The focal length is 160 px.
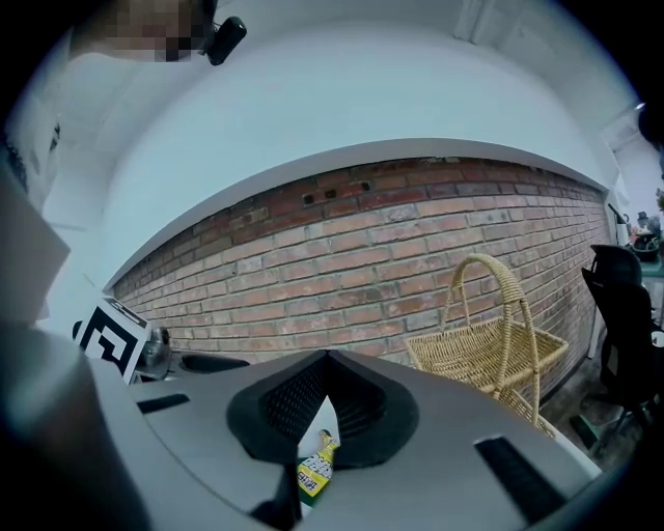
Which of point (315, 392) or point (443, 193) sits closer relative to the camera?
point (315, 392)

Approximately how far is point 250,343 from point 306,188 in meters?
0.602

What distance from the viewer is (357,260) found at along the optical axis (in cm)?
47.8

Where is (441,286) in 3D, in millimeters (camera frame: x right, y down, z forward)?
(353, 47, 440)

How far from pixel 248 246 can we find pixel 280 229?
0.139 meters

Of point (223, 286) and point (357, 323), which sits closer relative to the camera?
point (357, 323)

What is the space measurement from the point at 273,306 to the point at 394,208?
1.695 ft

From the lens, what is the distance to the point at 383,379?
0.065 meters

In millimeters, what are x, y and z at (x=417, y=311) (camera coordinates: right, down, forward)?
(273, 124, 450)

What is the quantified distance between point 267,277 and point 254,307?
0.121 meters

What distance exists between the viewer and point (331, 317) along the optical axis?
1.595ft

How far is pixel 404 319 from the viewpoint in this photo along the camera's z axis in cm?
45.5

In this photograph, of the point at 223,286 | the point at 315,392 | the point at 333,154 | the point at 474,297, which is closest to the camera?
the point at 315,392

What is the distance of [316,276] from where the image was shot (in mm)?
497

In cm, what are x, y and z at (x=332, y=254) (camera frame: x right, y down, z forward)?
(0.6, -5.5, 49.0)

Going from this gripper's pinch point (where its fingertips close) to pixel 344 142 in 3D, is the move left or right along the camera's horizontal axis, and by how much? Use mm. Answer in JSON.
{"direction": "right", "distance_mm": 45}

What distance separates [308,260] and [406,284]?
31.6 centimetres

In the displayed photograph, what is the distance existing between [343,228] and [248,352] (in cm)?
57.3

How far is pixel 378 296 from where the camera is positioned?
1.535ft

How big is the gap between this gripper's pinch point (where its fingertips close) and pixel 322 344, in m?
0.425

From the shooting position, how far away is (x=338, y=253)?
48.6 cm

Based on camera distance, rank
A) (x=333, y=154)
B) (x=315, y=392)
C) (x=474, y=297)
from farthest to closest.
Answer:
(x=474, y=297) > (x=333, y=154) > (x=315, y=392)

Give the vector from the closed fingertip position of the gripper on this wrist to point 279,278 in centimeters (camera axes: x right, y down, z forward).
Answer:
(-16.4, -3.2, 40.5)

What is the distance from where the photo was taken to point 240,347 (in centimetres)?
53.2

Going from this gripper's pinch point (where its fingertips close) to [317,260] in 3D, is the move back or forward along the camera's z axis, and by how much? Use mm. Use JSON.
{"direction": "forward", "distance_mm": 388}

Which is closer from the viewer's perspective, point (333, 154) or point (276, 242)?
point (333, 154)

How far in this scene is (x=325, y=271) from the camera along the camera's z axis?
491 millimetres
